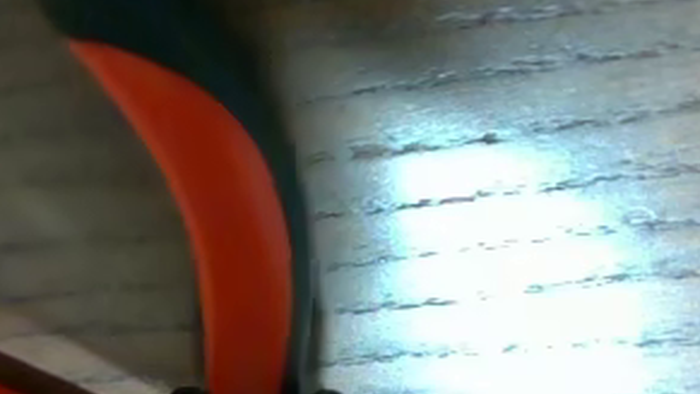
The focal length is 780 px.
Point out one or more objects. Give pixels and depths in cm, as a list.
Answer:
- pliers (188, 205): 8.4 cm

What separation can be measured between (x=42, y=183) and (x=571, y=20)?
5.8 cm

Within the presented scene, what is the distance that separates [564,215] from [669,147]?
0.51 inches

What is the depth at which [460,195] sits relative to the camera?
88mm

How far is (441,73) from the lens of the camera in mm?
81

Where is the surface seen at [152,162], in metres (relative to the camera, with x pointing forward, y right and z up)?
(0.083, -0.022, 0.004)

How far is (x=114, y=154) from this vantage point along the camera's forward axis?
0.270ft

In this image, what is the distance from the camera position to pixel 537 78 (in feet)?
0.267

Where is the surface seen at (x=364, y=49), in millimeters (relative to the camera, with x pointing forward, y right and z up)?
(78, 1, 15)

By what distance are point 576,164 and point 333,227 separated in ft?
0.089

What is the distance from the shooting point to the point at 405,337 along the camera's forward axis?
0.099 m

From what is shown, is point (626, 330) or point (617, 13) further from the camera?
point (626, 330)

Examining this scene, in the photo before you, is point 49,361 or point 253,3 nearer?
point 253,3

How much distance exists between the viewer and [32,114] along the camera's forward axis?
0.079 m

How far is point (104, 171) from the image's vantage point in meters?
0.083

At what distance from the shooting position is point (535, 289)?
9.6 cm

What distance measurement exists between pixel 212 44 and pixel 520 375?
58 millimetres
